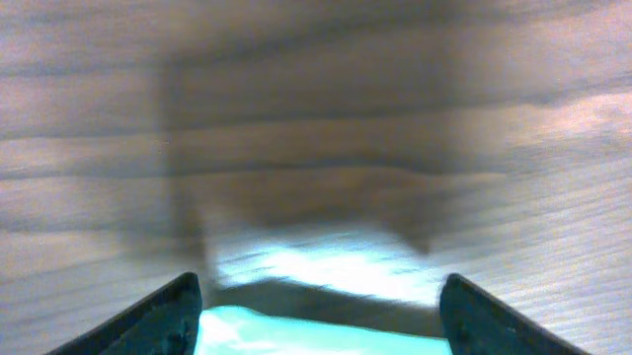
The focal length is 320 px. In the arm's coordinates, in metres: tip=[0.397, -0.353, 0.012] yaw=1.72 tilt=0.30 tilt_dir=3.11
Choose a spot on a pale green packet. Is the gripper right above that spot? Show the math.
Pale green packet: pixel (238, 331)
Where the gripper would land: (313, 272)
Offset right in the image ~ -0.025 m
Offset up in the image ~ -0.019 m
Image right, in the arm's axes = (cos(yaw), sin(yaw)) = (cos(1.72), sin(1.72)) = (-0.149, 0.989)
Image up, in the arm's axes = (-sin(yaw), cos(yaw)) = (-0.989, -0.149)
Move = offset right * image right + offset up * image up = -0.025 * (-0.149, 0.989) + (-0.019) * (-0.989, -0.149) = (0.023, -0.022) m
New position = tip + move = (0.397, -0.353) + (0.023, -0.022) = (0.420, -0.375) m
Distance to move = sqrt(0.023**2 + (-0.022)**2) = 0.032 m
Lined up (within 0.02 m)? 0.032 >= 0.02, so no
